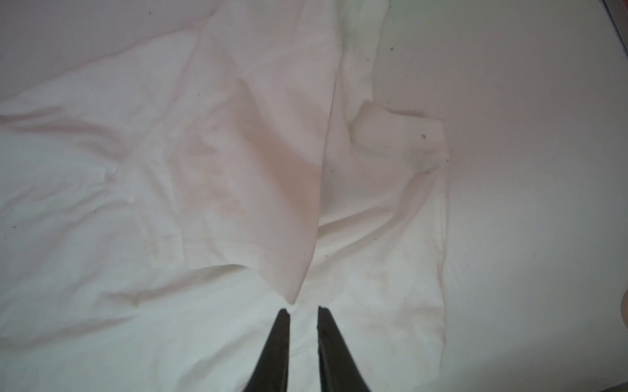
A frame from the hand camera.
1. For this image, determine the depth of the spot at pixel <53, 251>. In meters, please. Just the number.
0.204
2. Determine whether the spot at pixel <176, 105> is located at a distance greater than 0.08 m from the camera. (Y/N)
Y
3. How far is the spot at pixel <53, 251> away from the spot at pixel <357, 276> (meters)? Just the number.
0.295
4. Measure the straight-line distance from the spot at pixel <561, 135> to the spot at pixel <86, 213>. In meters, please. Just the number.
0.425
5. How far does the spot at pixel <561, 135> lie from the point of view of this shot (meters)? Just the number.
0.188
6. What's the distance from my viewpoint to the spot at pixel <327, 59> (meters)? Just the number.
0.196
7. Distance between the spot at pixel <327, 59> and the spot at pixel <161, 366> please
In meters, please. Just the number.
0.307
